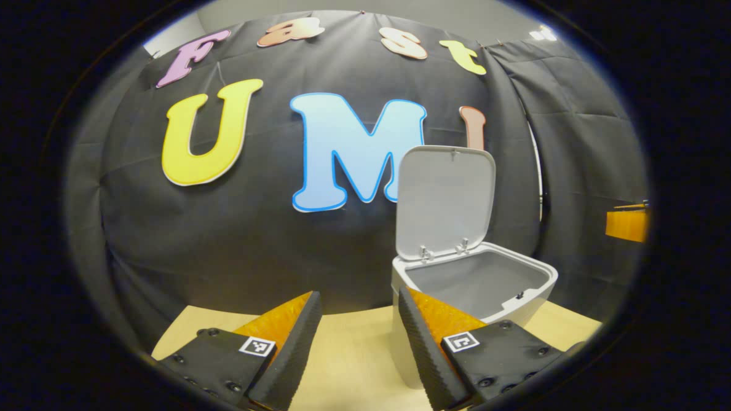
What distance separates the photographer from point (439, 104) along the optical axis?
1.801ft

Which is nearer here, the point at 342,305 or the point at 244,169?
the point at 244,169

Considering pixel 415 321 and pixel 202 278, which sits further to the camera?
pixel 202 278

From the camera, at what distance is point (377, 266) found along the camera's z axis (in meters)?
0.53

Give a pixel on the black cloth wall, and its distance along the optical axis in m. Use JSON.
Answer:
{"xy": [240, 249], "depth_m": 0.418}

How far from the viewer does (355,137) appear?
468 mm

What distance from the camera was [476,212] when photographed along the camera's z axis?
1.164ft

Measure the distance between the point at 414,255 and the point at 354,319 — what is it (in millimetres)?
360

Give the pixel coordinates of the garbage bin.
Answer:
(515,308)

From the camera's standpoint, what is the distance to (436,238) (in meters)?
0.34

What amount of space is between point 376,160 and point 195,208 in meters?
0.50

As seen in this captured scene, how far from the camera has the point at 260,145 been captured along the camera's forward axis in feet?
1.35

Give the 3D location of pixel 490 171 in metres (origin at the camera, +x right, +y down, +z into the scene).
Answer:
(0.267, -0.082, 0.352)

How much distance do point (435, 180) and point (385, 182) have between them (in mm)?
201

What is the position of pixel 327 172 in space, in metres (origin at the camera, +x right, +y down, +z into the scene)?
(-0.089, -0.090, 0.456)

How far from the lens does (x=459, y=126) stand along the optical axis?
1.899 ft

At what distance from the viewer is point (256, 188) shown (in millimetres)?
417

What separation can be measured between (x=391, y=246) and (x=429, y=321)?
450 mm

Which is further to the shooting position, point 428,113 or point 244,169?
point 428,113
